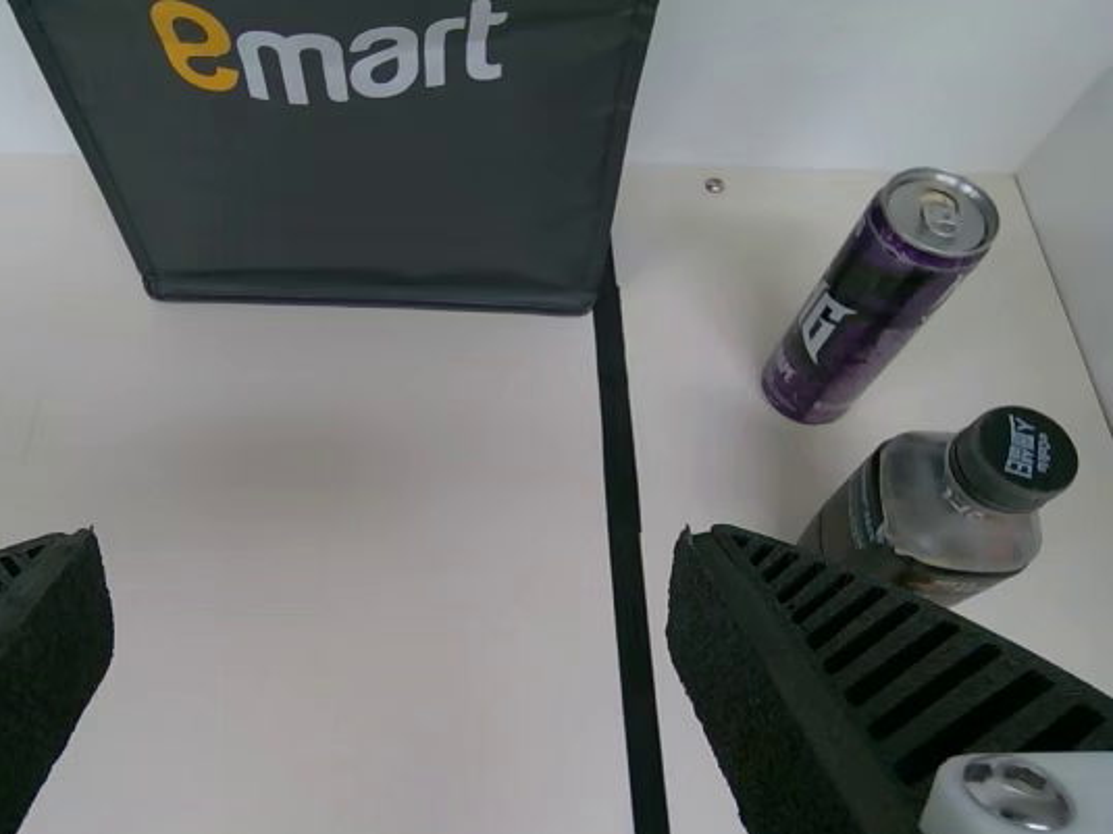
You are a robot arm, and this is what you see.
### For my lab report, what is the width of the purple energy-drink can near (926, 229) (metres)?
approximately 0.054 metres

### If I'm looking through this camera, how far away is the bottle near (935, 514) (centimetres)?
approximately 33.5 centimetres

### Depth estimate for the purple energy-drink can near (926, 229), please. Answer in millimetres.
approximately 375 millimetres

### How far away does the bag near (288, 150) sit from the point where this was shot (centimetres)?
approximately 40.5 centimetres

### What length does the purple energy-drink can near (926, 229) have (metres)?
approximately 0.154 metres

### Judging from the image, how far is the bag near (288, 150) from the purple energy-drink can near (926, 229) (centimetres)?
approximately 30.7 centimetres

